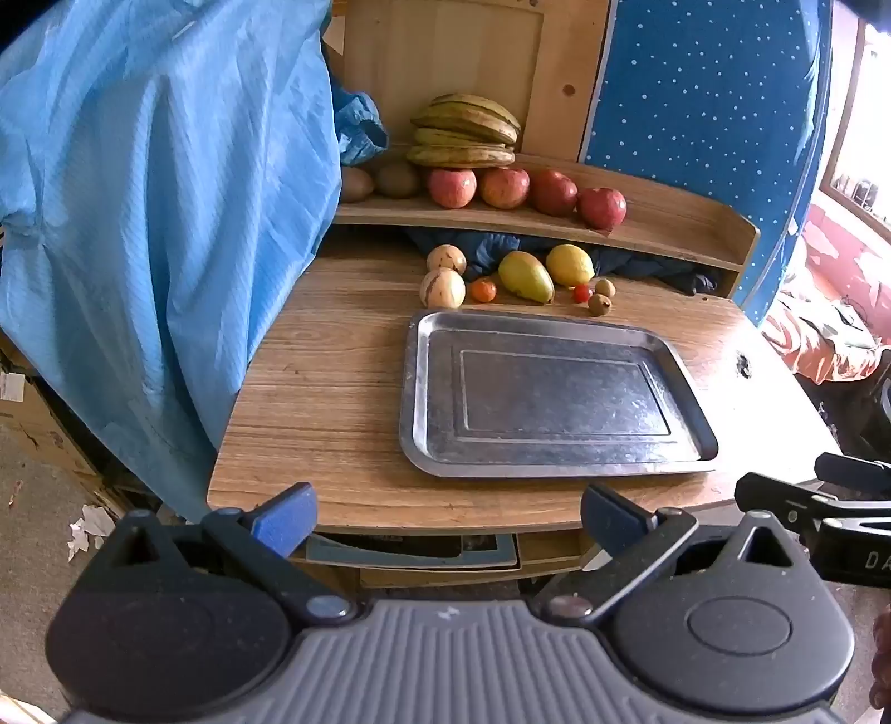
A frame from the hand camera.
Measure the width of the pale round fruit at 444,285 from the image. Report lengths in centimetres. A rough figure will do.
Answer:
5 centimetres.
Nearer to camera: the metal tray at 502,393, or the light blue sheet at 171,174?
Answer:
The light blue sheet.
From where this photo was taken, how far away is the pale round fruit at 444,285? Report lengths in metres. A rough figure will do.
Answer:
0.42 metres.
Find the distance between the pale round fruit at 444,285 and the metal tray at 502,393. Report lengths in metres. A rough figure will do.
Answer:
0.14 metres.
